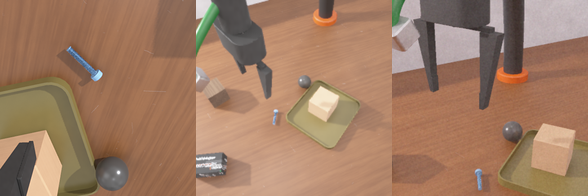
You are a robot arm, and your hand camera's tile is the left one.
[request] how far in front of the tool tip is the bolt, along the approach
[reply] 0.138 m
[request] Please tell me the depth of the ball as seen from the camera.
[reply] 0.300 m
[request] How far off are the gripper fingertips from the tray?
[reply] 0.195 m
